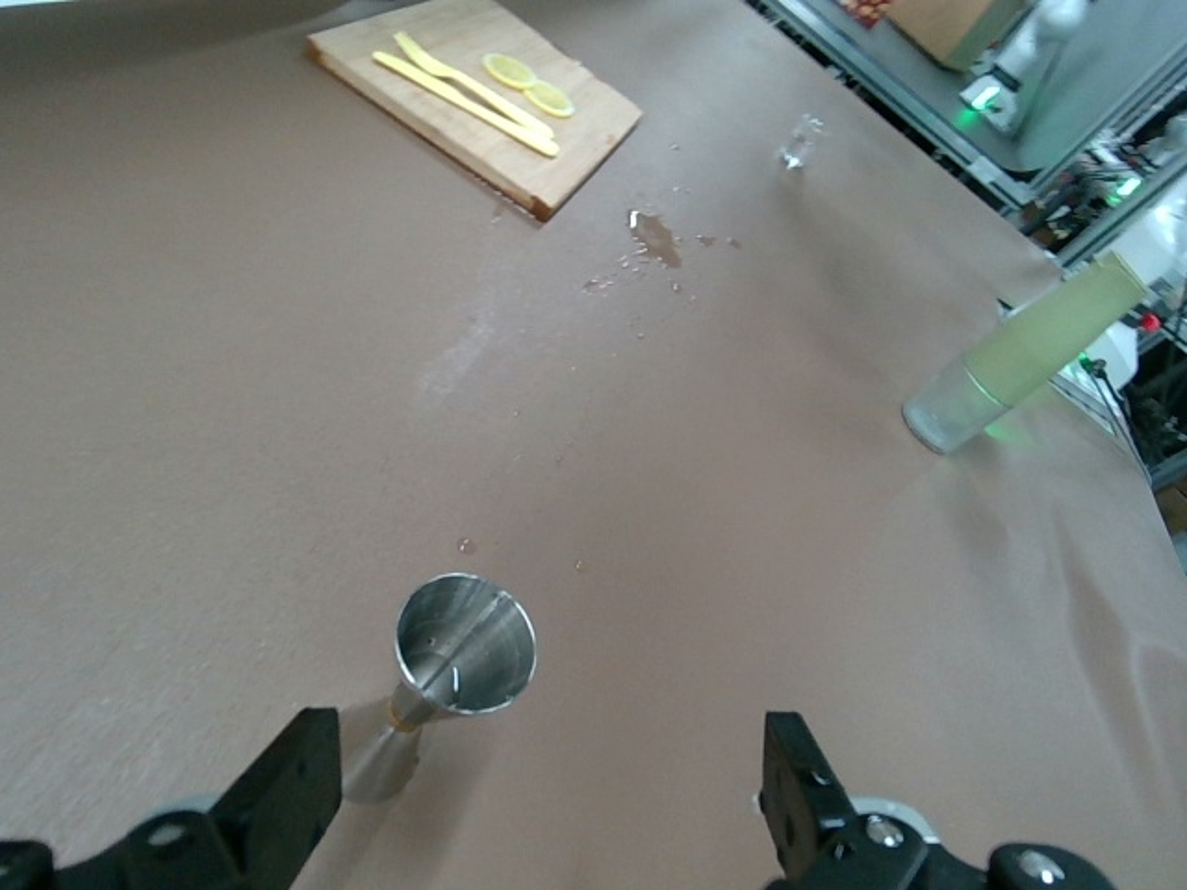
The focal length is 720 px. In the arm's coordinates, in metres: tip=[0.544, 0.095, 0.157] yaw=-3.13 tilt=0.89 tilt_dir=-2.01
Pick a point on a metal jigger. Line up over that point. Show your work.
Metal jigger: at (464, 631)
Spot straight below the gripper: (369, 857)
Offset right in the picture ~ -0.001 m
Offset up in the picture ~ 0.054 m
Picture right, in the arm's axes = (cos(yaw), sin(yaw)) = (cos(-3.13), sin(-3.13)) = (-1.000, -0.012)
Picture up, in the arm's axes = (-sin(yaw), cos(yaw)) = (0.012, -1.000)
Move = offset right * picture right + offset up * picture up = -0.001 * (-1.000, -0.012) + 0.054 * (0.012, -1.000) = (0.002, -0.054) m
Goal = tip + move = (0.544, 0.095) + (0.002, -0.054) = (0.546, 0.041) m
Length of the move = sqrt(0.002**2 + (-0.054)**2) = 0.054 m
Already lined up (within 0.02 m)? 0.054 >= 0.02, so no
